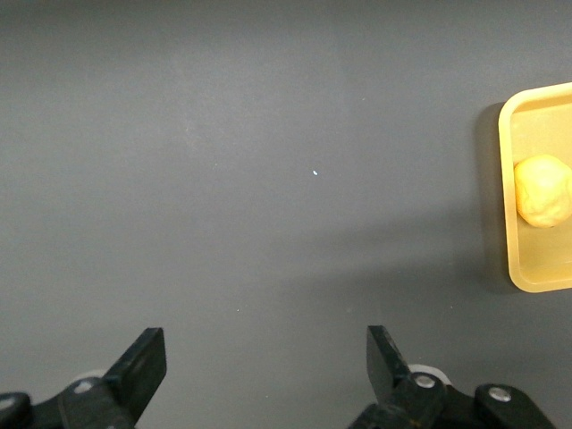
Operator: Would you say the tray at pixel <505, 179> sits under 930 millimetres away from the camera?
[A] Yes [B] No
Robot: A
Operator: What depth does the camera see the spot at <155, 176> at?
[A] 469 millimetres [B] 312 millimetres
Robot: A
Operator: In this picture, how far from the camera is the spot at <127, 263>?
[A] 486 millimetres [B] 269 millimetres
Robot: A
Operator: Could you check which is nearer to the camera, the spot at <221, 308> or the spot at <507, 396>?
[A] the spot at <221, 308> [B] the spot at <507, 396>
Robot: B
